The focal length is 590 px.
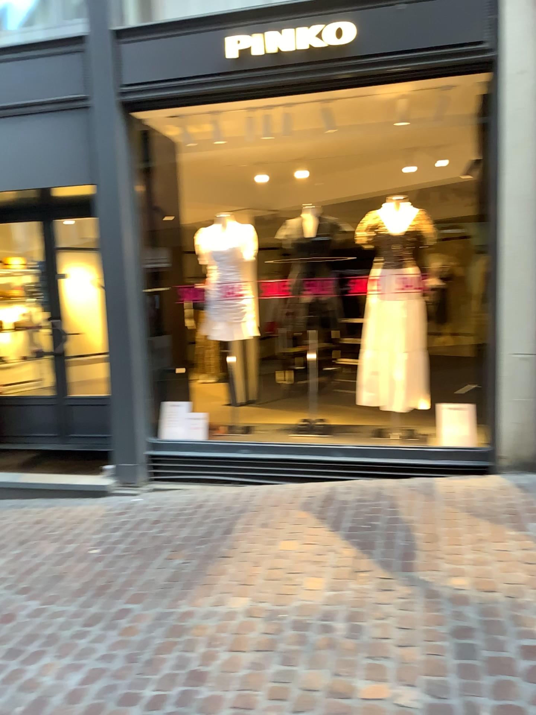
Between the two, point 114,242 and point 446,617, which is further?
point 114,242

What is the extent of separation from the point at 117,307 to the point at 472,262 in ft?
8.34

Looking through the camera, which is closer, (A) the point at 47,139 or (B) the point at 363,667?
(B) the point at 363,667

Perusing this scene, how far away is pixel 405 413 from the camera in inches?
174

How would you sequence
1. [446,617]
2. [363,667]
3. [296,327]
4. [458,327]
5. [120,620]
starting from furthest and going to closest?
1. [296,327]
2. [458,327]
3. [120,620]
4. [446,617]
5. [363,667]

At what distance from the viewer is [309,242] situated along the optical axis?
4.41 meters

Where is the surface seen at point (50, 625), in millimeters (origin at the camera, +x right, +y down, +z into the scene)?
(-967, 1232, 2656)

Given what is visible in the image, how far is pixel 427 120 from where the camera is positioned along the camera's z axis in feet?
14.6

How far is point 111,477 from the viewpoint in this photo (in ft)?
14.8

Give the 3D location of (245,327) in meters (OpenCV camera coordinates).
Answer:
(-0.16, -0.18, 4.60)

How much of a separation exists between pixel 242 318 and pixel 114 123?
1.67 m

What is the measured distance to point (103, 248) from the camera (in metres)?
4.34

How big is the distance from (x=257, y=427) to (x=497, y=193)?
2332 millimetres

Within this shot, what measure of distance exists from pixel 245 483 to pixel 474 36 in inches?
130

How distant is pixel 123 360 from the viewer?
4504 mm

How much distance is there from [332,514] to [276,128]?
2.89 metres

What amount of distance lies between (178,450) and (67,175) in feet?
7.12

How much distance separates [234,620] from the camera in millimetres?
2488

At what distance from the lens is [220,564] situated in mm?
3023

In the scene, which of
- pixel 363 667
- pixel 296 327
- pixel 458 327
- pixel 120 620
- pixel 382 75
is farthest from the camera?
pixel 296 327

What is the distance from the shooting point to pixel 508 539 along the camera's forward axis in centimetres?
292

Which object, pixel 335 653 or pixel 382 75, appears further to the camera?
pixel 382 75

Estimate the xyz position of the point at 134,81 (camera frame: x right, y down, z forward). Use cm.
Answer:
(-93, -187, 414)
